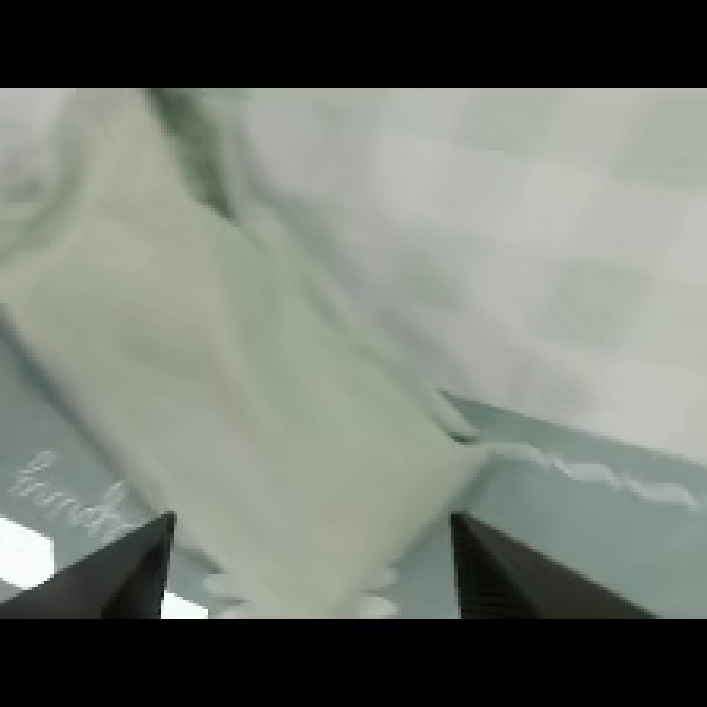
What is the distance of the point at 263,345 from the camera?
406 mm

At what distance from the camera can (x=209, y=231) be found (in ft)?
1.355

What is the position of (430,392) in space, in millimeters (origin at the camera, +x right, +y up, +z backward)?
(65, 0, -377)

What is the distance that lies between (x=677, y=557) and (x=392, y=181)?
0.226 m

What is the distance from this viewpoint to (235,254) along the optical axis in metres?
0.409

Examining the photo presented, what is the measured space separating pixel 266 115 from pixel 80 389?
19.7cm

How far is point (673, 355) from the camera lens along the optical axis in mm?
323

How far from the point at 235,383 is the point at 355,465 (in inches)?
3.24

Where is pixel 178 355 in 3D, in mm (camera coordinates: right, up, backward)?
(-75, 22, -423)

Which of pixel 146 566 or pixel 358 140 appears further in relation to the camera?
pixel 358 140

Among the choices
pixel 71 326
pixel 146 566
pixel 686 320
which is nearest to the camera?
pixel 146 566

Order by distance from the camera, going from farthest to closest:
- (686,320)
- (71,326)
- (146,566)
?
(71,326) > (686,320) > (146,566)

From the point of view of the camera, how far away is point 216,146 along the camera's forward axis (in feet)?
1.349

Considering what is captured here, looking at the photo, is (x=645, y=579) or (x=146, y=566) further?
(x=645, y=579)

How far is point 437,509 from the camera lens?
0.385 metres

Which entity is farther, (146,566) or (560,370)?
(560,370)

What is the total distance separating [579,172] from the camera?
328 mm

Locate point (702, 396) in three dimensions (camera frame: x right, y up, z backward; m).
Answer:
(0.175, -0.001, -0.321)

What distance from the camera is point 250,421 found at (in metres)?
0.411

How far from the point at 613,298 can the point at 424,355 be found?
0.094m

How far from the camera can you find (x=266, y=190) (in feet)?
1.316

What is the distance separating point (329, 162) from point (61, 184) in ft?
0.583

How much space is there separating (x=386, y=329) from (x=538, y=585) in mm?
245
